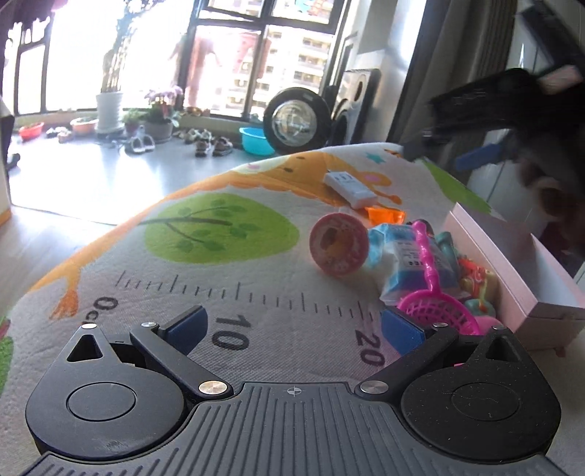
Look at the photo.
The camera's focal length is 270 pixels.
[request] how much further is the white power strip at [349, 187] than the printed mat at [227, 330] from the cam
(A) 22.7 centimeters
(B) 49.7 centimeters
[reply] A
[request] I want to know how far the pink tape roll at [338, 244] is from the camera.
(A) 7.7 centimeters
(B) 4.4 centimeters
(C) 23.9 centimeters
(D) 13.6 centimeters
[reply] C
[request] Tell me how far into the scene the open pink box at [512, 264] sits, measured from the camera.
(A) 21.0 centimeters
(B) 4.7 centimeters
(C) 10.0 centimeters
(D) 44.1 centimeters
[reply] A
